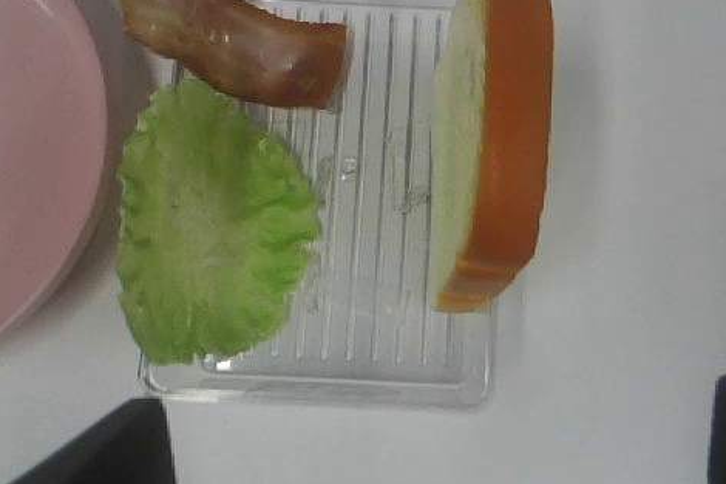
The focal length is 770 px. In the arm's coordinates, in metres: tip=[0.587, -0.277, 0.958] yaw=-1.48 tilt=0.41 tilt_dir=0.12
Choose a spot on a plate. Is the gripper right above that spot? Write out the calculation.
Plate: at (20, 85)
Where the gripper would land: (426, 331)
Offset right in the picture ≈ -0.182 m
Offset up in the picture ≈ 0.110 m
Picture right, in the arm's axes = (cos(yaw), sin(yaw)) = (cos(-1.48), sin(-1.48)) = (0.091, -0.996)
Picture up, in the arm's axes = (-sin(yaw), cos(yaw)) = (0.996, 0.091)
Move = offset right × picture right + offset up × picture up = -0.182 × (0.091, -0.996) + 0.110 × (0.996, 0.091) = (0.093, 0.191) m
Goal = tip + move = (0.587, -0.277) + (0.093, 0.191) = (0.680, -0.086) m
Distance to move = √(0.093² + 0.191²) = 0.212 m
Lined up (within 0.02 m)? 0.212 ≥ 0.02, so no
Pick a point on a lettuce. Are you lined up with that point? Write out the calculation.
Lettuce: at (220, 229)
Where the gripper would land: (426, 331)
Offset right in the picture ≈ -0.088 m
Offset up in the picture ≈ 0.044 m
Picture right, in the arm's axes = (cos(yaw), sin(yaw)) = (cos(-1.48), sin(-1.48)) = (0.091, -0.996)
Picture up, in the arm's axes = (-sin(yaw), cos(yaw)) = (0.996, 0.091)
Move = offset right × picture right + offset up × picture up = -0.088 × (0.091, -0.996) + 0.044 × (0.996, 0.091) = (0.036, 0.092) m
Goal = tip + move = (0.587, -0.277) + (0.036, 0.092) = (0.623, -0.185) m
Distance to move = √(0.036² + 0.092²) = 0.099 m
Lined up (within 0.02 m)? 0.099 ≥ 0.02, so no
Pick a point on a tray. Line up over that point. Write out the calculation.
Tray: at (363, 340)
Where the gripper would land: (426, 331)
Offset right in the picture ≈ -0.028 m
Offset up in the picture ≈ -0.005 m
Picture right, in the arm's axes = (cos(yaw), sin(yaw)) = (cos(-1.48), sin(-1.48)) = (0.091, -0.996)
Picture up, in the arm's axes = (-sin(yaw), cos(yaw)) = (0.996, 0.091)
Move = offset right × picture right + offset up × picture up = -0.028 × (0.091, -0.996) + (-0.005) × (0.996, 0.091) = (-0.008, 0.027) m
Goal = tip + move = (0.587, -0.277) + (-0.008, 0.027) = (0.579, -0.250) m
Distance to move = √((-0.008)² + 0.027²) = 0.028 m
Lined up to begin with (within 0.02 m)? 0.028 ≥ 0.02, so no
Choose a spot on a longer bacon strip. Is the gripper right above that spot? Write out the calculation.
Longer bacon strip: at (254, 54)
Where the gripper would land: (426, 331)
Offset right in the picture ≈ -0.079 m
Offset up in the picture ≈ 0.125 m
Picture right, in the arm's axes = (cos(yaw), sin(yaw)) = (cos(-1.48), sin(-1.48)) = (0.091, -0.996)
Picture up, in the arm's axes = (-sin(yaw), cos(yaw)) = (0.996, 0.091)
Move = offset right × picture right + offset up × picture up = -0.079 × (0.091, -0.996) + 0.125 × (0.996, 0.091) = (0.117, 0.090) m
Goal = tip + move = (0.587, -0.277) + (0.117, 0.090) = (0.704, -0.187) m
Distance to move = √(0.117² + 0.090²) = 0.148 m
Lined up (within 0.02 m)? 0.148 ≥ 0.02, so no
